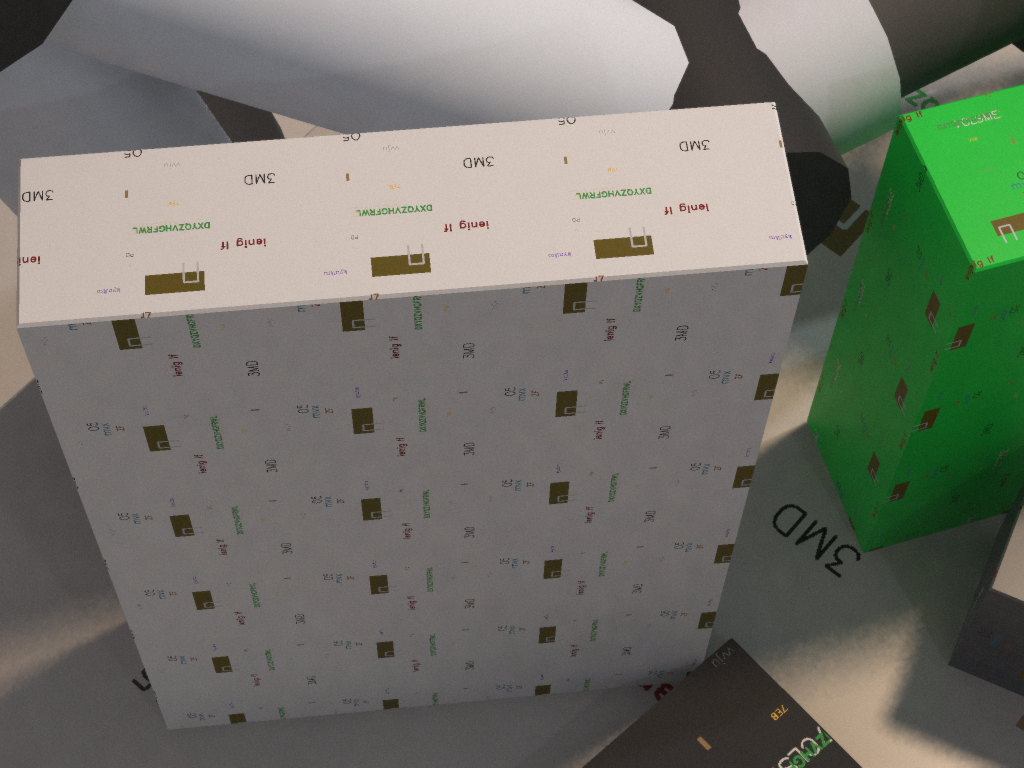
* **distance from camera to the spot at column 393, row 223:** 523 millimeters
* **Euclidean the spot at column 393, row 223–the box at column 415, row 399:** 58 millimeters
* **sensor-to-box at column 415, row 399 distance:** 560 millimeters
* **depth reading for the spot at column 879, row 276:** 702 millimeters
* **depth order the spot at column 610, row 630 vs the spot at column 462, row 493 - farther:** The spot at column 610, row 630
